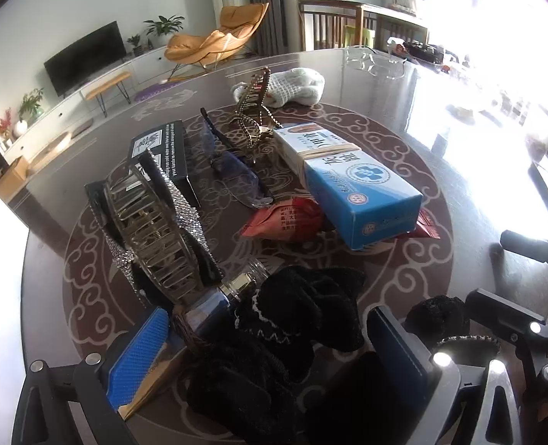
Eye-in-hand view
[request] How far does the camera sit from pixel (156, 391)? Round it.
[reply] 10cm
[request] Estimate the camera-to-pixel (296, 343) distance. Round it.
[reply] 9cm
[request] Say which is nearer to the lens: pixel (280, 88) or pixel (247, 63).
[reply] Pixel (280, 88)
